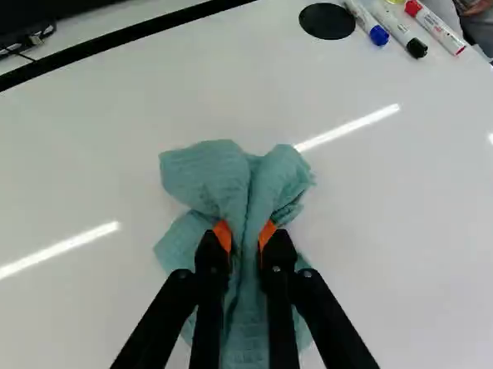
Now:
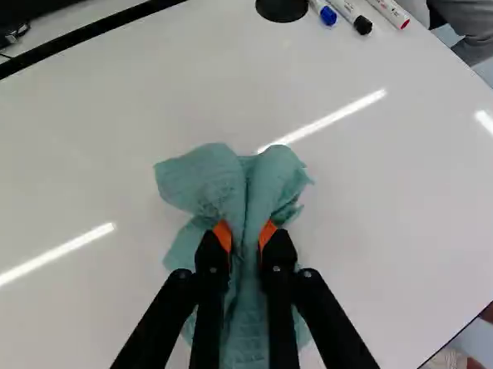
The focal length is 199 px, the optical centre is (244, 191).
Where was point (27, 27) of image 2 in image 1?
[53, 27]
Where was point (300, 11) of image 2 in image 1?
[347, 28]
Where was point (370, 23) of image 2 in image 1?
[425, 47]
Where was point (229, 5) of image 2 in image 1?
[270, 18]
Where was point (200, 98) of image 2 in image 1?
[238, 118]
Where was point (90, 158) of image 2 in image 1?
[115, 179]
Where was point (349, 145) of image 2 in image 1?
[405, 182]
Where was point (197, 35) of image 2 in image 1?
[235, 48]
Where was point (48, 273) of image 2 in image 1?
[61, 311]
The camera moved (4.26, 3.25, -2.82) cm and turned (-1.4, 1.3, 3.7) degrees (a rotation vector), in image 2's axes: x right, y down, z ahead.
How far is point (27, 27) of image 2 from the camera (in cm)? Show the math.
Match in image 1: (53, 27)
Lens distortion: too large to triangulate
Depth ≈ 31.5 cm
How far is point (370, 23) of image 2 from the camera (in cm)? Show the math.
Match in image 1: (425, 47)
Lens distortion: too large to triangulate
Depth ≈ 30.5 cm
